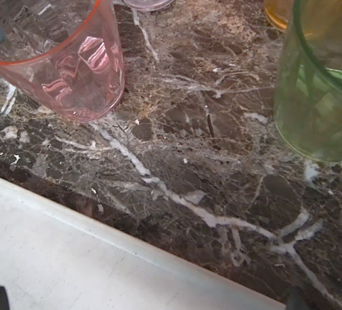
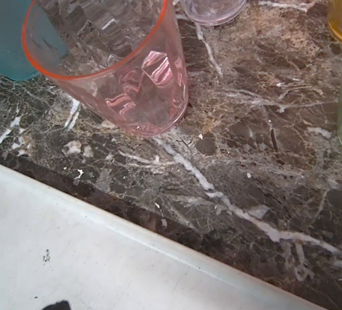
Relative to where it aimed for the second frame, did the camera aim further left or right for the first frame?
right
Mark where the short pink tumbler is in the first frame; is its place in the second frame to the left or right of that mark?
right
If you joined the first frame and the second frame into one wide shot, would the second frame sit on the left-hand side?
yes
